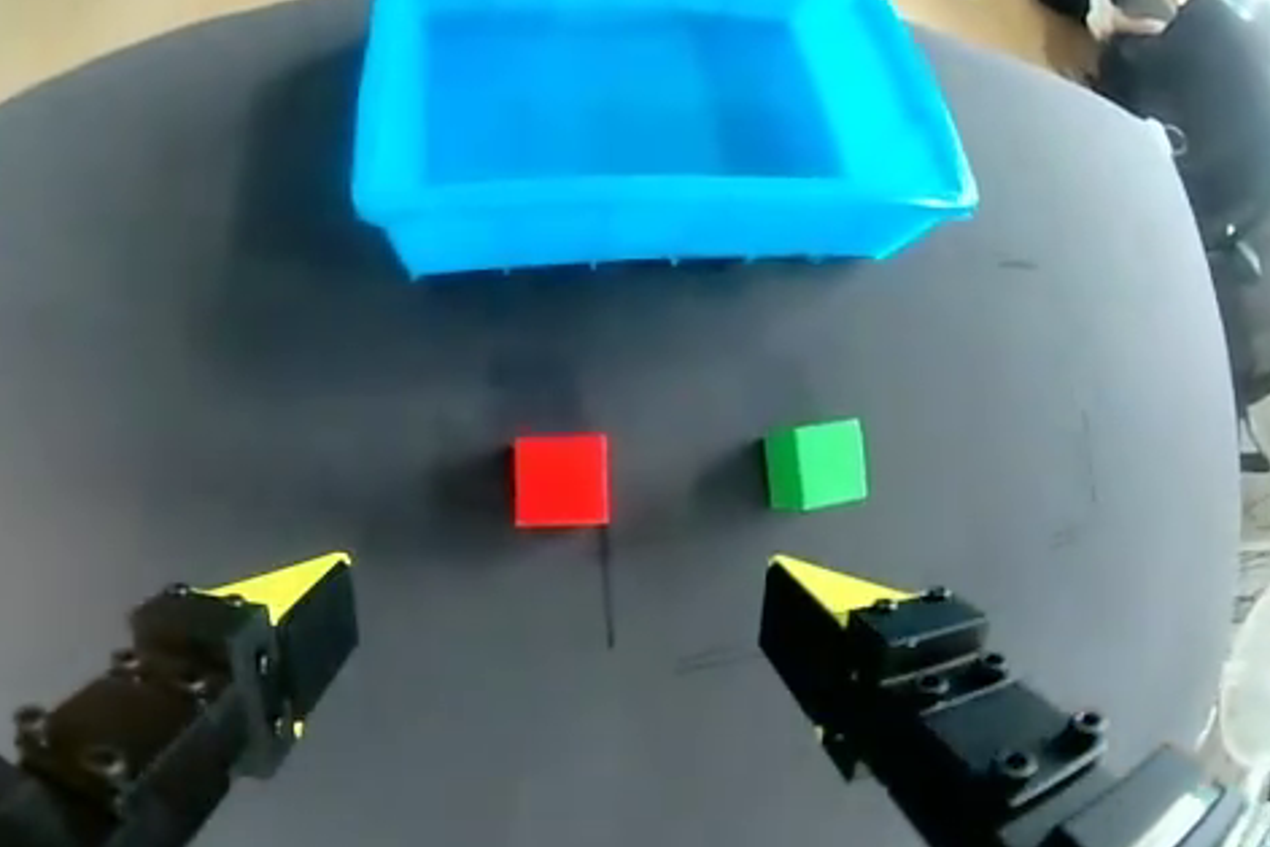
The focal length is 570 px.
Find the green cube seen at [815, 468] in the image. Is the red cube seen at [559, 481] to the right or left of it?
Left

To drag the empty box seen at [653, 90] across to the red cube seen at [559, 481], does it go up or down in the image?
Down

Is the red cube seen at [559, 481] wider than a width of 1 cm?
Yes

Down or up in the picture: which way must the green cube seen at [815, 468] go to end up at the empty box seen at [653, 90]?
Up

